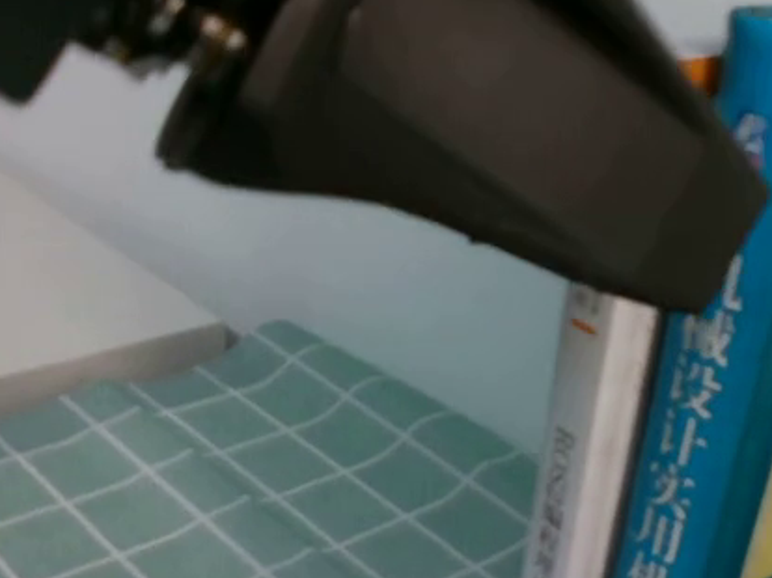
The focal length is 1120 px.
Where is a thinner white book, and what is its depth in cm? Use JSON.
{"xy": [608, 332], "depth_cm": 19.5}
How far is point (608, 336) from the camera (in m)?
0.196
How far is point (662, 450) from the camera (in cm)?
21.3
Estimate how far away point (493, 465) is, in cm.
59.2
